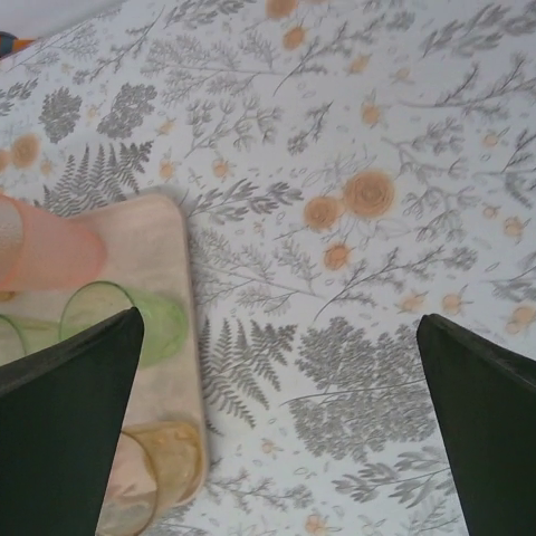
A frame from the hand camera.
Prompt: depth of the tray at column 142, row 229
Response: About 415 millimetres.

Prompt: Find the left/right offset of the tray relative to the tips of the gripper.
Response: 134 millimetres to the left.

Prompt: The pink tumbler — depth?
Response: About 332 millimetres.

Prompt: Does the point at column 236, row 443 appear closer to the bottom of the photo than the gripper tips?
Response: Yes.

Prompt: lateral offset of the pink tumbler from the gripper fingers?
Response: 204 millimetres to the left.

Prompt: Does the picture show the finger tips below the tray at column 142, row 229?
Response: Yes.

